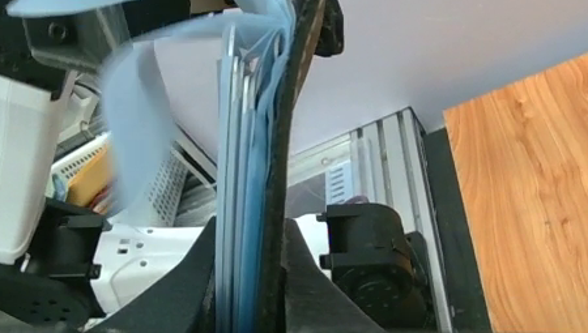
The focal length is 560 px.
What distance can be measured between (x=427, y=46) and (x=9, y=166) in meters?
0.497

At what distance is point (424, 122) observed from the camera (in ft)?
2.506

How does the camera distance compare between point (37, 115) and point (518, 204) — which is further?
point (518, 204)

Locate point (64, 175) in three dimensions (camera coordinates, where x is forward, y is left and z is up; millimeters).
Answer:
(1002, 414, -16)

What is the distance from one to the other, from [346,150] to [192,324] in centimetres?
69.5

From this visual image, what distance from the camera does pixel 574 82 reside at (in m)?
0.630

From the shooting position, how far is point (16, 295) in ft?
1.410

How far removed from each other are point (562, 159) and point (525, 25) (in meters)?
0.179

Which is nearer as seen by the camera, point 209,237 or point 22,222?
point 209,237

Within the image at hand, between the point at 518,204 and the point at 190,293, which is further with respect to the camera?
the point at 518,204

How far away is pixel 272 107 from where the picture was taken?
0.100 meters

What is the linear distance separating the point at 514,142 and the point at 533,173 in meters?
0.052

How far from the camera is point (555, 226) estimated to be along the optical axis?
531 mm

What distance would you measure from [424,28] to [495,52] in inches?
3.75

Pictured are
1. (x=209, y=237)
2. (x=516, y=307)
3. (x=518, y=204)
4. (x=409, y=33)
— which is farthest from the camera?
(x=409, y=33)

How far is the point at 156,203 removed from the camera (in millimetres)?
823

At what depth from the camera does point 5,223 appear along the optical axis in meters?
0.397

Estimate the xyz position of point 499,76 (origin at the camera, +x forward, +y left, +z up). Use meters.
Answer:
(0.705, -0.257, 0.113)

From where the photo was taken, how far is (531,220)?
54.9 cm

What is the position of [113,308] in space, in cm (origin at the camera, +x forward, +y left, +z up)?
(45.4, 14.7, -11.6)

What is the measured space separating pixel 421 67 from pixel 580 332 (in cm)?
36.5

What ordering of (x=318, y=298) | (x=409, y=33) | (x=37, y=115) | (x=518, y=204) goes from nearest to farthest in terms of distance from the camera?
1. (x=318, y=298)
2. (x=37, y=115)
3. (x=518, y=204)
4. (x=409, y=33)

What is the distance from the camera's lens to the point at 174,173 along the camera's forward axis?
34.50 inches
